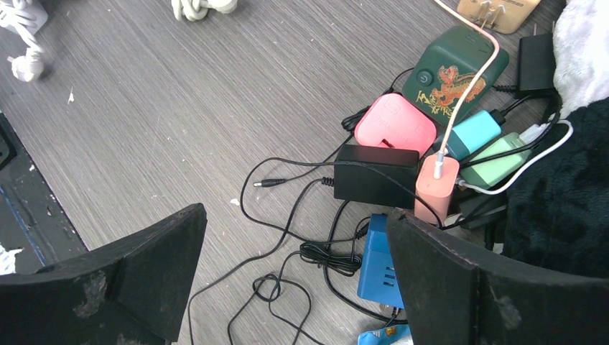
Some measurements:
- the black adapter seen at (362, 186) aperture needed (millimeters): 69
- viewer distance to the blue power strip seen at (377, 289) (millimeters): 246
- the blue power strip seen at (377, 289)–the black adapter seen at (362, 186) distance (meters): 0.09
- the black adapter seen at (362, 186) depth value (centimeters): 28
